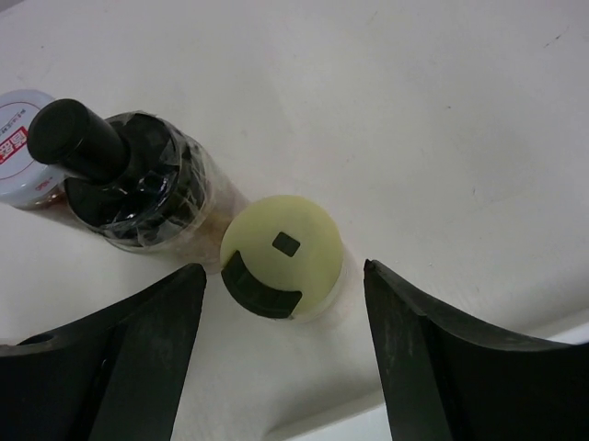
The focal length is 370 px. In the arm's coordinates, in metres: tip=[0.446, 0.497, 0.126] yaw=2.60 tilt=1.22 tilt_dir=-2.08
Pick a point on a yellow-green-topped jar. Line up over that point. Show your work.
Yellow-green-topped jar: pixel (281, 247)
Where the gripper would land: (283, 270)
Offset right in the picture ≈ 0.001 m
Offset up in the picture ≈ 0.004 m
Picture right, in the arm's axes = (cos(yaw), sin(yaw)) = (cos(2.60), sin(2.60)) = (-0.857, 0.516)
Picture up, in the arm's axes = (-sin(yaw), cos(yaw)) = (-0.516, -0.857)
Move = offset right × picture right + offset up × picture up = 0.001 × (-0.857, 0.516) + 0.004 × (-0.516, -0.857) = (-0.003, -0.003) m
Goal = tip + move = (0.446, 0.497) + (-0.003, -0.003) = (0.443, 0.494) m
Length of the move = √((-0.003)² + (-0.003)²) = 0.004 m
Lined up before the move (within 0.02 m)? 0.004 < 0.02, so yes
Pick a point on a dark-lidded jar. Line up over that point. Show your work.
Dark-lidded jar: pixel (144, 186)
Where the gripper would land: (283, 270)
Offset right in the picture ≈ -0.054 m
Offset up in the picture ≈ 0.031 m
Picture right, in the arm's axes = (cos(yaw), sin(yaw)) = (cos(2.60), sin(2.60)) = (-0.857, 0.516)
Picture up, in the arm's axes = (-sin(yaw), cos(yaw)) = (-0.516, -0.857)
Move = offset right × picture right + offset up × picture up = -0.054 × (-0.857, 0.516) + 0.031 × (-0.516, -0.857) = (0.030, -0.054) m
Goal = tip + move = (0.446, 0.497) + (0.030, -0.054) = (0.476, 0.443) m
Length of the move = √(0.030² + (-0.054)²) = 0.062 m
Lined up before the move (within 0.02 m)? 0.062 ≥ 0.02, so no
